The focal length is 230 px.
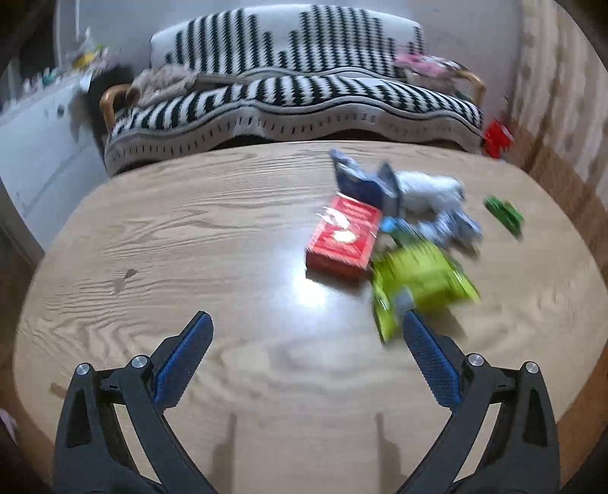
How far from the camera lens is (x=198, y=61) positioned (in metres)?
0.832

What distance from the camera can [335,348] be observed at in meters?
0.173

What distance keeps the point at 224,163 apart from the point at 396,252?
0.315m

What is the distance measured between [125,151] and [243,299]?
0.852m

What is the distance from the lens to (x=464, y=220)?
0.220m

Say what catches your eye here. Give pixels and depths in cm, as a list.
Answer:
- tabletop (190,236): 25.4 cm
- sofa (289,103): 65.3 cm
- wrappers (418,281): 16.2 cm

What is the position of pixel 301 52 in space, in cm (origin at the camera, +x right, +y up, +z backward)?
(-1.6, 98.6, -88.8)

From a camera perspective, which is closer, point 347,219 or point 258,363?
point 258,363

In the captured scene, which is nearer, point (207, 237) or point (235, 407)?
point (235, 407)

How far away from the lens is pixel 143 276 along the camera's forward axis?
0.709ft

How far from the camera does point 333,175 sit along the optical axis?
1.091ft

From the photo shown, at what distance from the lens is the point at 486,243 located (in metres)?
0.244

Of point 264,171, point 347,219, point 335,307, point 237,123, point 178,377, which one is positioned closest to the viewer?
point 178,377

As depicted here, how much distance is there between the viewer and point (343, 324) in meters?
0.186

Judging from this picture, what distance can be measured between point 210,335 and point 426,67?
1.298 metres

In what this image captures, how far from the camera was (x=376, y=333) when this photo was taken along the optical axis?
0.179 metres

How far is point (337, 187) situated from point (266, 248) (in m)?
0.137

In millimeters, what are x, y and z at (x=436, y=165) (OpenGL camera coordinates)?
(249, 152, -372)
